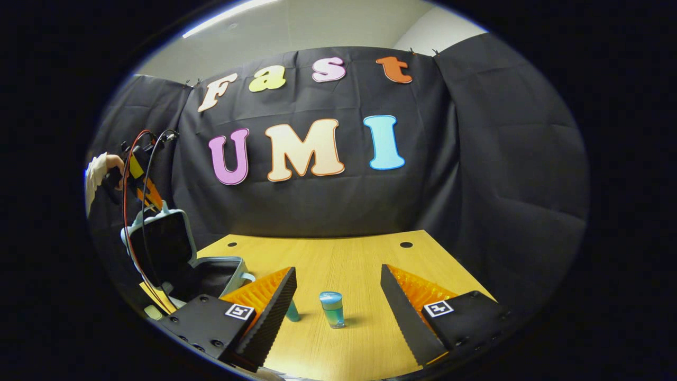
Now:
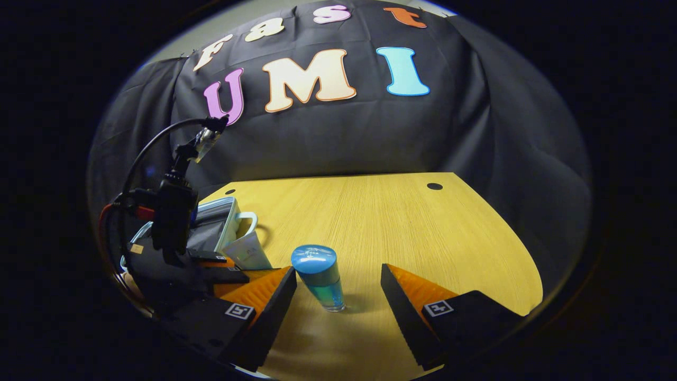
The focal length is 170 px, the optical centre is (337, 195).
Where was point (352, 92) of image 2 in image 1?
[341, 167]
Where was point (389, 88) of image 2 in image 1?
[371, 163]
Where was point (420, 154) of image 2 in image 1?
[395, 218]
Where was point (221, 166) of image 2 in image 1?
[222, 220]
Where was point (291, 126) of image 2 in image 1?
[289, 195]
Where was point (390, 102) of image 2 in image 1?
[371, 177]
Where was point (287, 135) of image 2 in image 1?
[286, 202]
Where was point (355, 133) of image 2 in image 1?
[342, 203]
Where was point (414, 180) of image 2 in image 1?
[390, 240]
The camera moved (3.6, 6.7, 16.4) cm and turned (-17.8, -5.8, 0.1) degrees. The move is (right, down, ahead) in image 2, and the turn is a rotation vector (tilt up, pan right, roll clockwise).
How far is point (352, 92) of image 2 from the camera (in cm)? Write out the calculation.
Same point in image 1: (341, 167)
Lens distortion: too large to triangulate
Estimated depth: about 53.3 cm
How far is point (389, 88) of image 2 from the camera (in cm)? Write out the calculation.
Same point in image 1: (371, 163)
Lens distortion: too large to triangulate
Estimated depth: about 49.9 cm
